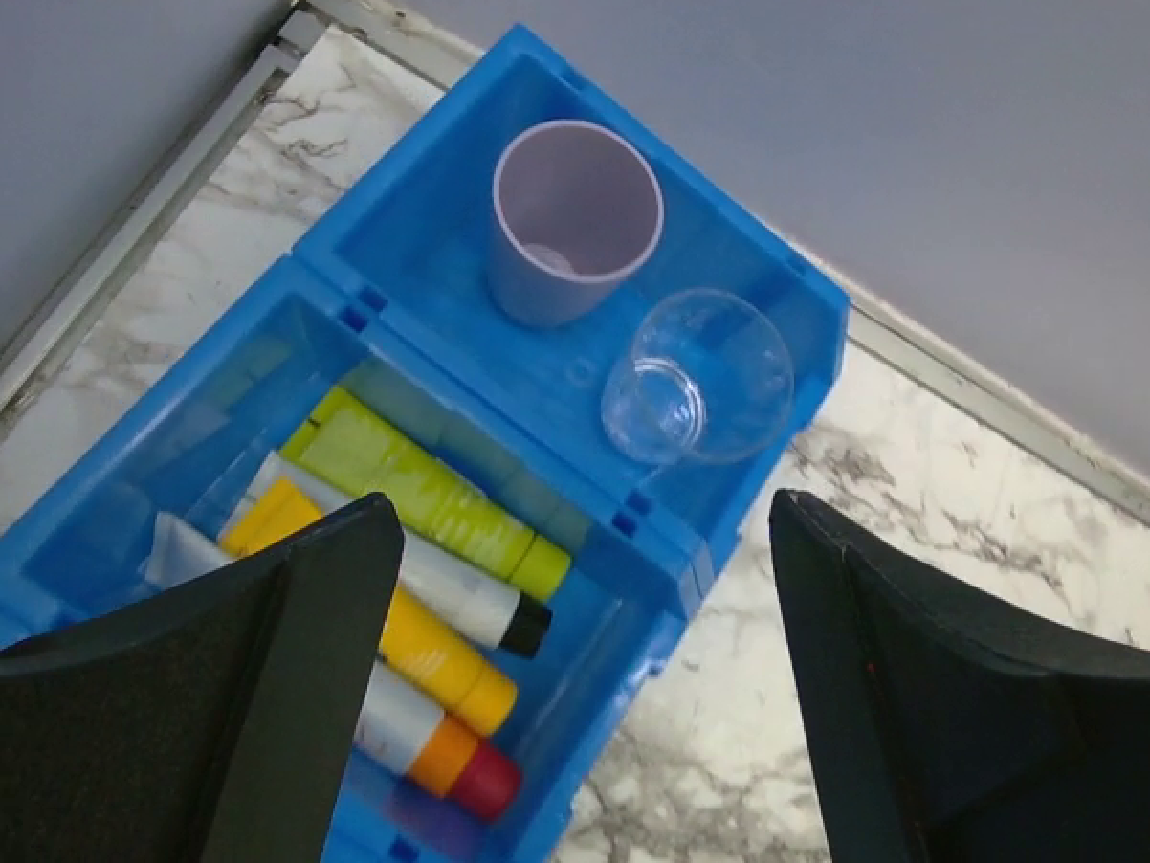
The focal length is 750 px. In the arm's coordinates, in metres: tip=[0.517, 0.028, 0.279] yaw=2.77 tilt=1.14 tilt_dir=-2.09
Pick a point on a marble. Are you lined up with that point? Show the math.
Marble: at (703, 777)
Where the gripper would land if lowered straight down: (457, 564)
Offset right in the picture ≈ 0.140 m
Offset up in the picture ≈ -0.111 m
Picture right, in the arm's axes = (cos(yaw), sin(yaw)) = (cos(2.77), sin(2.77)) = (-0.932, 0.363)
Picture up, in the arm's axes = (-sin(yaw), cos(yaw)) = (-0.363, -0.932)
Move = offset right × picture right + offset up × picture up = 0.140 × (-0.932, 0.363) + (-0.111) × (-0.363, -0.932) = (-0.090, 0.154) m
Target = tip + move = (0.517, 0.028) + (-0.090, 0.154) = (0.427, 0.182) m
Length of the move = √((-0.090)² + 0.154²) = 0.178 m
Lined up (within 0.02 m)? 0.178 ≥ 0.02, so no
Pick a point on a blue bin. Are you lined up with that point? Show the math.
Blue bin: at (379, 309)
Where the gripper would land if lowered straight down: (457, 564)
Offset right in the picture ≈ -0.043 m
Offset up in the picture ≈ 0.095 m
Picture right, in the arm's axes = (cos(yaw), sin(yaw)) = (cos(2.77), sin(2.77)) = (-0.932, 0.363)
Picture up, in the arm's axes = (-sin(yaw), cos(yaw)) = (-0.363, -0.932)
Move = offset right × picture right + offset up × picture up = -0.043 × (-0.932, 0.363) + 0.095 × (-0.363, -0.932) = (0.006, -0.104) m
Target = tip + move = (0.517, 0.028) + (0.006, -0.104) = (0.523, -0.076) m
Length of the move = √(0.006² + (-0.104)²) = 0.104 m
Lined up (within 0.02 m)? 0.104 ≥ 0.02, so no
